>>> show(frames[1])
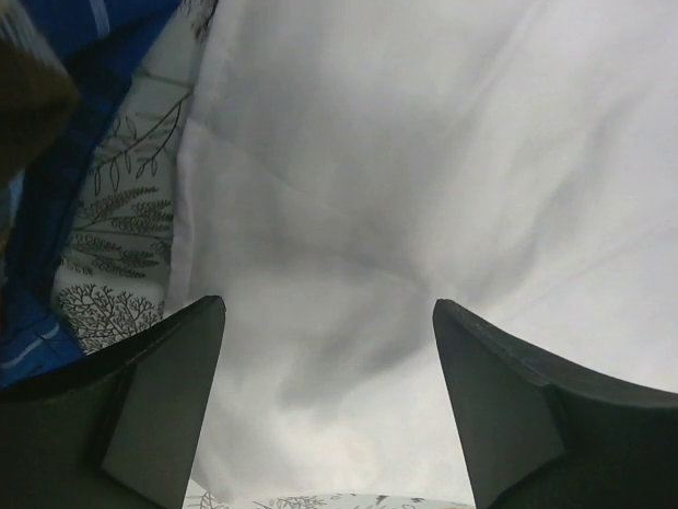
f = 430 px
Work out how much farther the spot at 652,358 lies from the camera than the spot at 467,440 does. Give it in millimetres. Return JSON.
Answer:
{"result_mm": 82}
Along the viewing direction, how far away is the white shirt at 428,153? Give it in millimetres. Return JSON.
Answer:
{"result_mm": 138}
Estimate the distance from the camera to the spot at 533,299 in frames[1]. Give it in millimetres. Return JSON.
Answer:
{"result_mm": 173}
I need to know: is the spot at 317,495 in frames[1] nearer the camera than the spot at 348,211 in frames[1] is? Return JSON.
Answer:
{"result": false}
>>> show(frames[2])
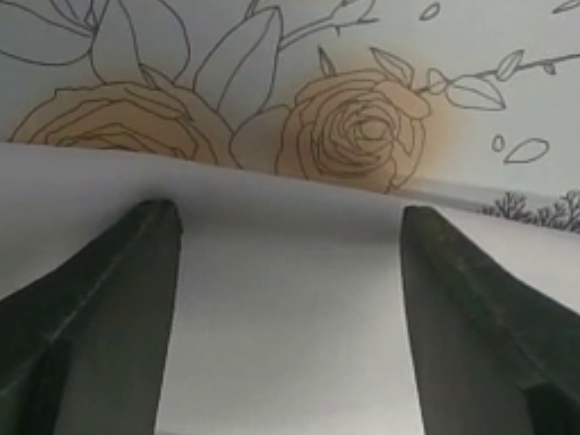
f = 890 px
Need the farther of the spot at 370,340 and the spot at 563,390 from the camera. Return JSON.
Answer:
{"result": "spot at 370,340"}
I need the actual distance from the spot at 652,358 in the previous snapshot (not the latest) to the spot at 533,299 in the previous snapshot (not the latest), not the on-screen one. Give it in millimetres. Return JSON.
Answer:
{"result_mm": 76}
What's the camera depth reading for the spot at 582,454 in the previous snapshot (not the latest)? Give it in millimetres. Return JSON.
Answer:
{"result_mm": 63}
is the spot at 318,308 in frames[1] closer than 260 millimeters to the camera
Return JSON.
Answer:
{"result": true}
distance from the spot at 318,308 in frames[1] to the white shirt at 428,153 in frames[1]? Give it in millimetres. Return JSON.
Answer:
{"result_mm": 71}
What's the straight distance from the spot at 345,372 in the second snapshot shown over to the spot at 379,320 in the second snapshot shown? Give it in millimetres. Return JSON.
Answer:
{"result_mm": 13}
